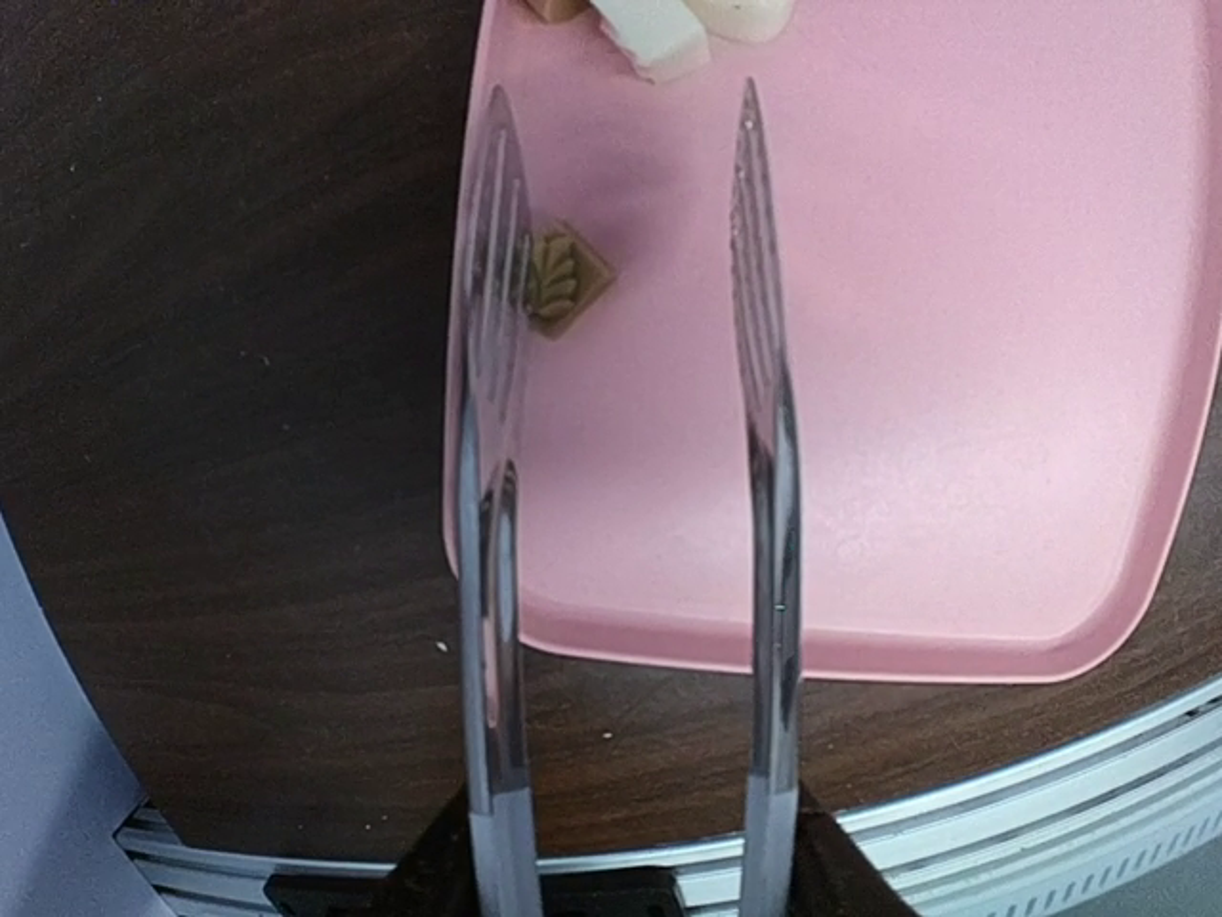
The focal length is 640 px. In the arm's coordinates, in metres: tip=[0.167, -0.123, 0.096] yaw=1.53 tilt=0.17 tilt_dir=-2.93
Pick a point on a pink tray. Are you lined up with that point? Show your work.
Pink tray: pixel (999, 170)
Going straight down, the gripper lands at: (647, 585)
Offset right in the picture ≈ 0.093 m
Offset up in the picture ≈ 0.119 m
Picture right, in the arm's axes = (cos(yaw), sin(yaw)) = (cos(1.53), sin(1.53)) = (0.041, 0.999)
Picture up, in the arm's axes = (-sin(yaw), cos(yaw)) = (-0.999, 0.041)
Move = offset right × picture right + offset up × picture up = 0.093 × (0.041, 0.999) + 0.119 × (-0.999, 0.041) = (-0.115, 0.098) m
New position = tip + move = (0.167, -0.123) + (-0.115, 0.098) = (0.052, -0.025) m
Length of the move = √((-0.115)² + 0.098²) = 0.151 m
Lined up (within 0.02 m)? 0.151 ≥ 0.02, so no
